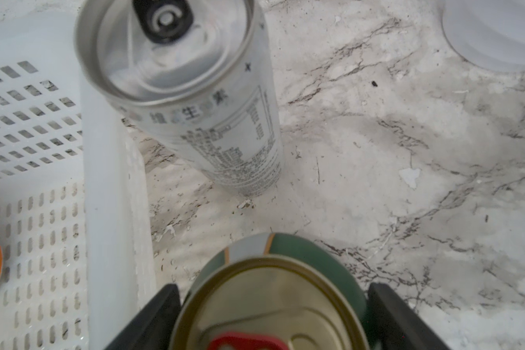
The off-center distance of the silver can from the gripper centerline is 28mm to the left.
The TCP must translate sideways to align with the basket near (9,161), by 197mm to the left.
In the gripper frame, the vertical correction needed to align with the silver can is 82mm up.
